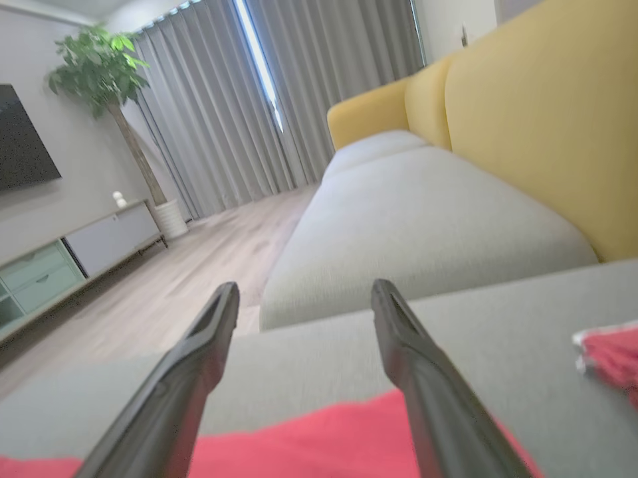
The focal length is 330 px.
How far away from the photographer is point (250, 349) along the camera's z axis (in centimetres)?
38.7

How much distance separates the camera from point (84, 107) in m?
2.929

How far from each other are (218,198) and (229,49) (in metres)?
1.553

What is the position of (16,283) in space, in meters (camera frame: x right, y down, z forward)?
(-1.694, 0.246, 1.687)

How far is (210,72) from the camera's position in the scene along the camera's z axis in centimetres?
347.4

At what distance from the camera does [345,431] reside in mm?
214

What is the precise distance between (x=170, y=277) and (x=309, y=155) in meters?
2.118

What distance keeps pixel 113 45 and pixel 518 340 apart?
11.966 feet

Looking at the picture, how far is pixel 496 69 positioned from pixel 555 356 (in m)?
0.785

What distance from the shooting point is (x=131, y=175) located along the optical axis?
3.259 m

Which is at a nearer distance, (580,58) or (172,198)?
(580,58)

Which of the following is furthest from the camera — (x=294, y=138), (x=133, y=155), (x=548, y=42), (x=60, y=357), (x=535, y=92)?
(x=294, y=138)

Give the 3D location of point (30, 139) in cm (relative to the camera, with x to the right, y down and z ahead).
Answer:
(-209.3, -73.3, 226.1)

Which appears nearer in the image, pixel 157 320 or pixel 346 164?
pixel 157 320

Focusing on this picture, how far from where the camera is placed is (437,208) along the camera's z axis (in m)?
0.668

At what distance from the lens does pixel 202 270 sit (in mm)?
2025

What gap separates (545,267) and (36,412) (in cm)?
73.9

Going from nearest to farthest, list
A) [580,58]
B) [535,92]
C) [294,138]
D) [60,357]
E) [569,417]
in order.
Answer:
[569,417] < [580,58] < [535,92] < [60,357] < [294,138]

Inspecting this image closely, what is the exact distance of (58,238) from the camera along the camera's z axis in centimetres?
199.5

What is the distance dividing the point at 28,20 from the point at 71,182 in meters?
1.399

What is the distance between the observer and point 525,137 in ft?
2.306

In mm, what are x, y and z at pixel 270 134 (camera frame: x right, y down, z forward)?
(-534, -1132, 3621)

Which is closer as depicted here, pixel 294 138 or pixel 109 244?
pixel 109 244
